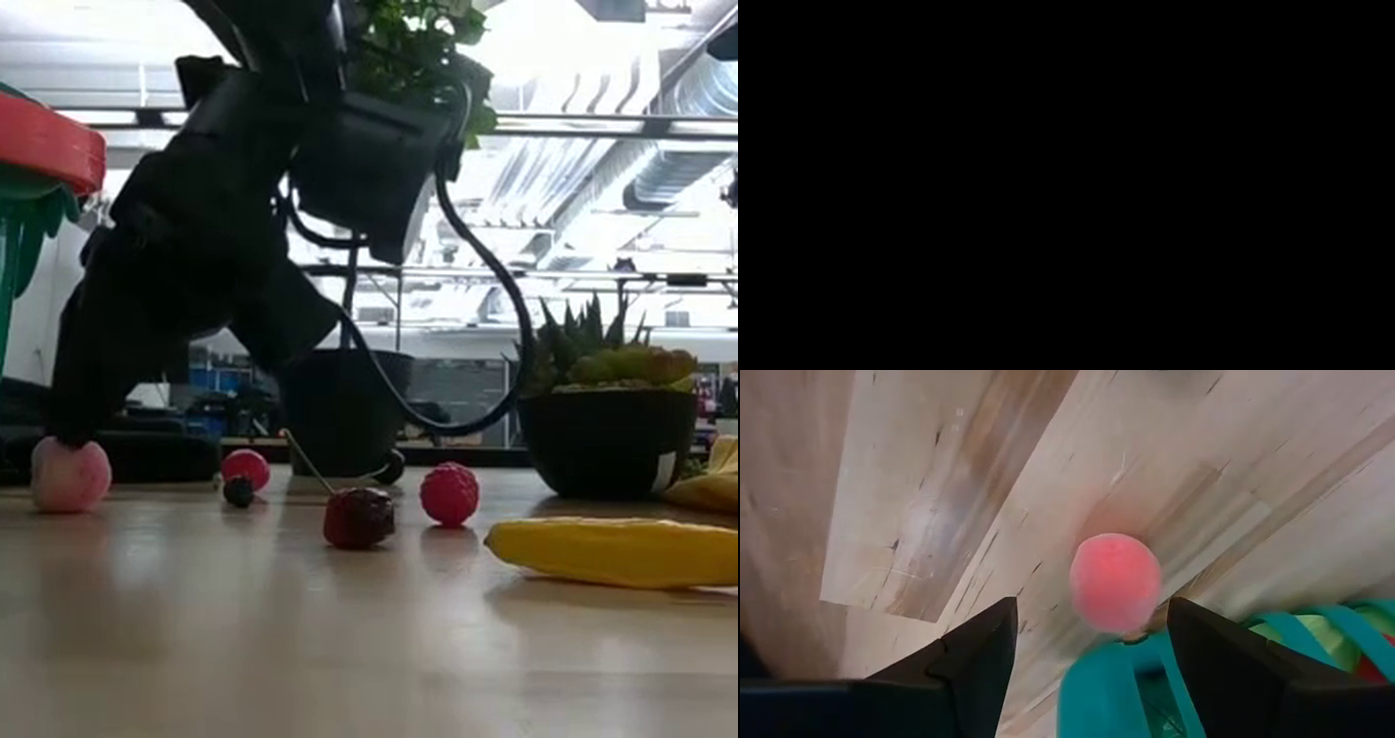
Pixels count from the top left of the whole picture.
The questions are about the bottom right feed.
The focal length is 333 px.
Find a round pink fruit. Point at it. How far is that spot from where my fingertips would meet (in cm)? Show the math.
Where the fingertips would meet: pixel (1100, 614), depth ≈ 11.0 cm
Round pink fruit: pixel (1115, 580), depth ≈ 10.1 cm
Ahead = object depth - fingertip depth = 10.1 - 11.0 = -0.9 cm
Right of the fingertips ≈ 0.4 cm
Down from the fingertips ≈ -1.2 cm
Distance = √(ahead² + right² + down²) = √((-0.9)² + 0.4² + (-1.2)²) = 1.6 cm
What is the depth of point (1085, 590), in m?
0.104
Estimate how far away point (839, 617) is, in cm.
13.4
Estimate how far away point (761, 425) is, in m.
0.079
